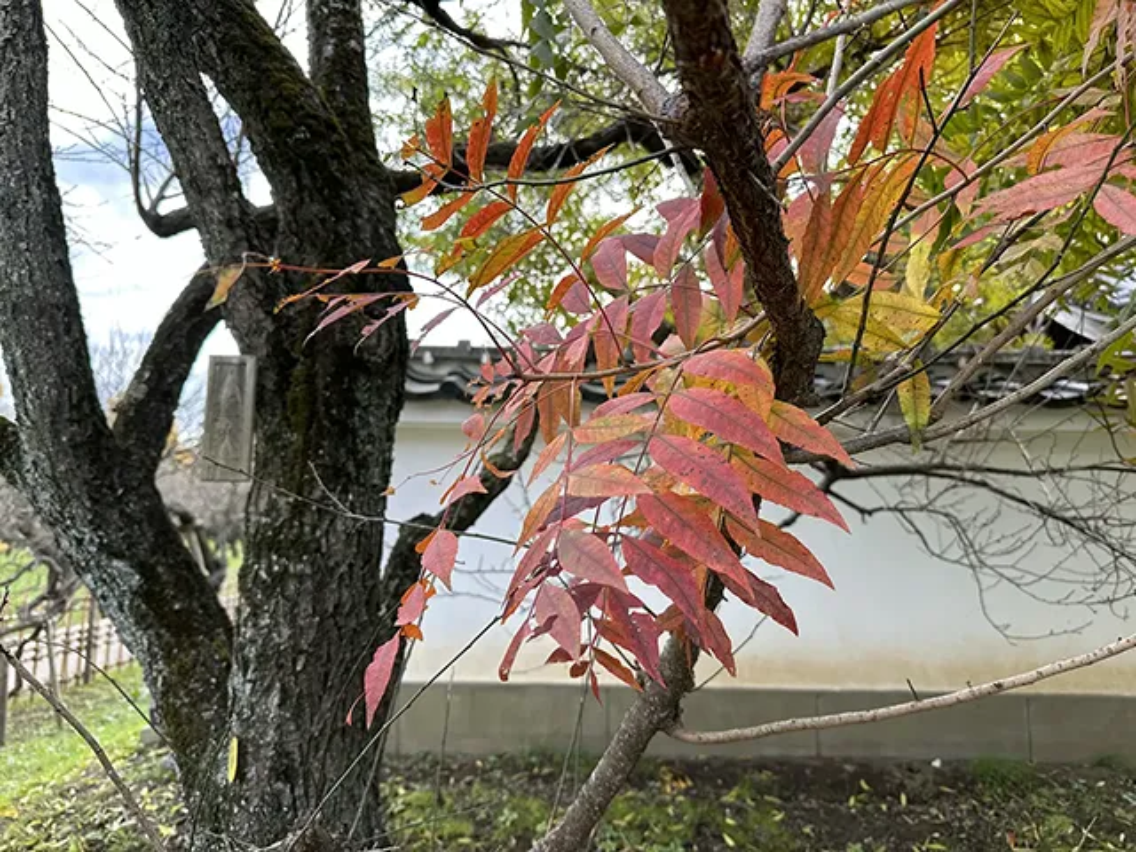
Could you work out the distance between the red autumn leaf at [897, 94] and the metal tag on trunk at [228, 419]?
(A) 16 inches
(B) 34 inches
(B)

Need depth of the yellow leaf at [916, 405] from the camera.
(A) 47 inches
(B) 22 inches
(B)

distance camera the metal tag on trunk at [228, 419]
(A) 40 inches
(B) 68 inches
(A)

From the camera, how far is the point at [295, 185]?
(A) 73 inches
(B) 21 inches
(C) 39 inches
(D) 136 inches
(C)

